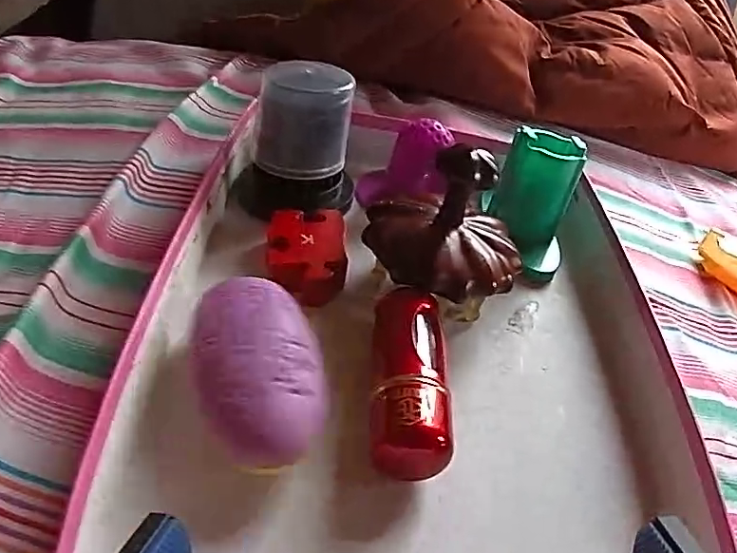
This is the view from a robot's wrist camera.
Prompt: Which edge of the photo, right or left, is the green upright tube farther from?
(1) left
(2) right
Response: (1) left

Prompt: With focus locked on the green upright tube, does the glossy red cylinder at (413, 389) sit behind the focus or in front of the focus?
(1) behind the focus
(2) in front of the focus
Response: (2) in front of the focus

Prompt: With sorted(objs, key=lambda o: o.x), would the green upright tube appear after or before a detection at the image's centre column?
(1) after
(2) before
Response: (1) after

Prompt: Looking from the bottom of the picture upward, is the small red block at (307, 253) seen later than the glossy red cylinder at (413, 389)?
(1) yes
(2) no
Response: (1) yes

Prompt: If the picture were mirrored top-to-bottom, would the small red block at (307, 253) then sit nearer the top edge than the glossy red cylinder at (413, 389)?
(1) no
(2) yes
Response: (1) no

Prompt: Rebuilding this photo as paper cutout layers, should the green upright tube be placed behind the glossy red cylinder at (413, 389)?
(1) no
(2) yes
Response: (2) yes

